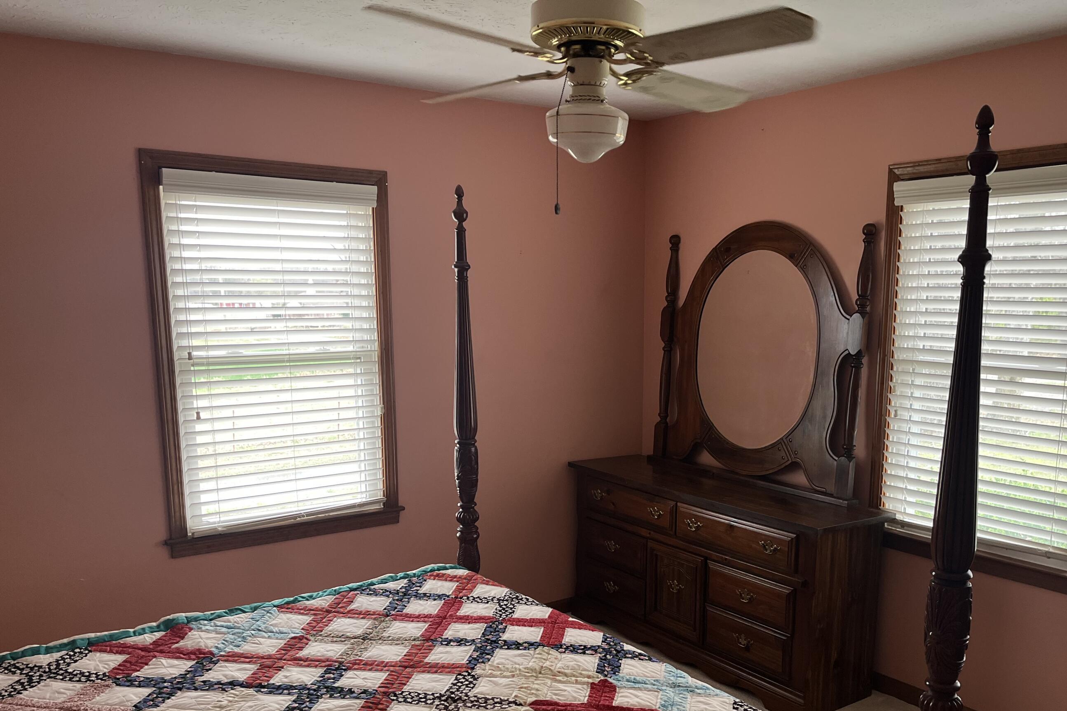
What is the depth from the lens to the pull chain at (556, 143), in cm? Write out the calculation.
Opposite edges: (566, 69), (558, 214)
Real size across the line of sight ≈ 31.4 cm
Size in the image = sqrt((566 - 558)^2 + (214 - 69)^2) = 145 px
Focal length ≈ 930 px
Distance from the camera = focal length * real size / size in the image = 930 * 31.4 / 145 = 201.4 cm
